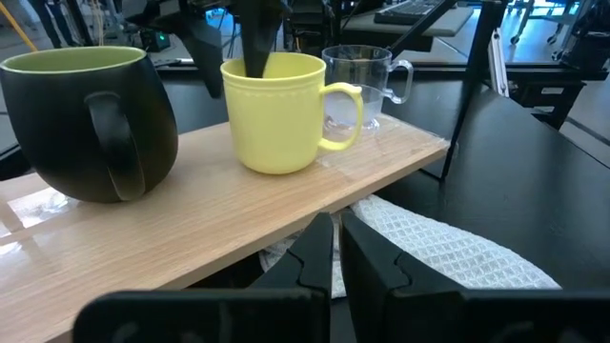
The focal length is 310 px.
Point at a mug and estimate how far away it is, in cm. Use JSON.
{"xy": [88, 124], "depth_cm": 19.6}
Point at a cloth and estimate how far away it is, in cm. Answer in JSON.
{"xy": [448, 250], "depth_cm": 23.5}
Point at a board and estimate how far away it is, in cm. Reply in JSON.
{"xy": [229, 222], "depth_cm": 23.4}
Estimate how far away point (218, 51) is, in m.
0.293
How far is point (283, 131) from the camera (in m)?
0.247
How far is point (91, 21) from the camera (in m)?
3.859
